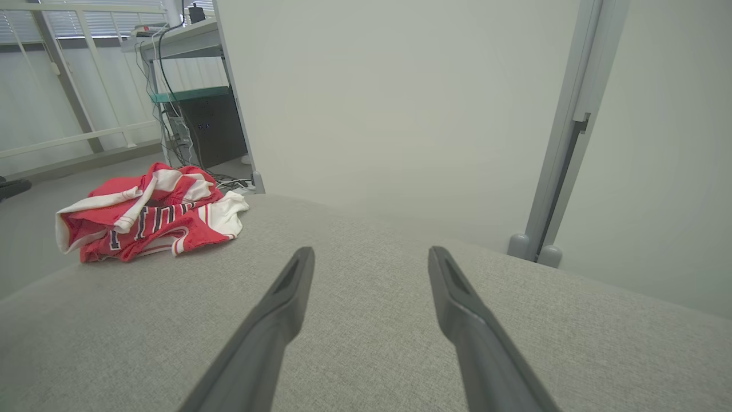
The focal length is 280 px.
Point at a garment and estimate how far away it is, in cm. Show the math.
Pixel: (156, 212)
Edge pixels: (139, 176), (160, 250)
Span in pixels = √((160 - 139)² + (250 - 176)²) = 77 px
Physical span ≈ 10.6 cm
Distance from the camera = focal length × physical span / span in pixels = 280 × 10.6 / 77 = 38.5 cm
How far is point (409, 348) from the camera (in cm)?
23.1
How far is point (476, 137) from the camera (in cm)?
59.6
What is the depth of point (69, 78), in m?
2.148
